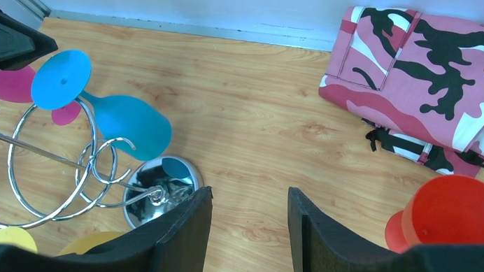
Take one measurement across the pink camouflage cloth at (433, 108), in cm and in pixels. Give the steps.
Actual size ~ 20.8 cm
Opposite edges: (423, 164), (451, 17)
Size in pixels = sqrt((451 - 423)**2 + (164 - 17)**2) = 150 px
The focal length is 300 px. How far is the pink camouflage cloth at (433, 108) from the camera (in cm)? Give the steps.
Depth = focal length * actual size / size in pixels = 300 * 20.8 / 150 = 41.6 cm
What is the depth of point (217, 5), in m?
0.569
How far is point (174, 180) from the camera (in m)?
0.505
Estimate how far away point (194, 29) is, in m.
0.636
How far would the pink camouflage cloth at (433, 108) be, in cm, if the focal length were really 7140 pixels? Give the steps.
Depth = focal length * actual size / size in pixels = 7140 * 20.8 / 150 = 990.1 cm
